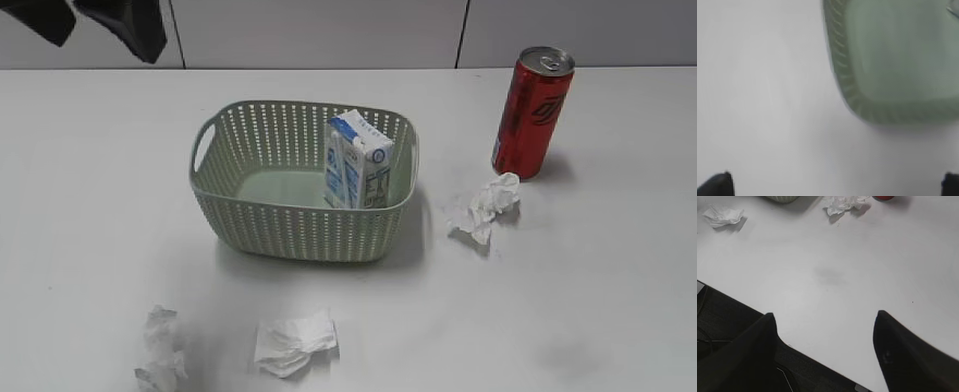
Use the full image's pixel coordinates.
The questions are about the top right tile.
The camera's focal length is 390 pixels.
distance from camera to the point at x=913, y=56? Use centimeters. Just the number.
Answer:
33.0
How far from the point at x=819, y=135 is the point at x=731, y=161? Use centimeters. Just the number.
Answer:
8.3
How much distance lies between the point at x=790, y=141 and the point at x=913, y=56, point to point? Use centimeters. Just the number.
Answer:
13.3
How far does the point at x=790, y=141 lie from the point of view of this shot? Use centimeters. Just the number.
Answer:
35.3
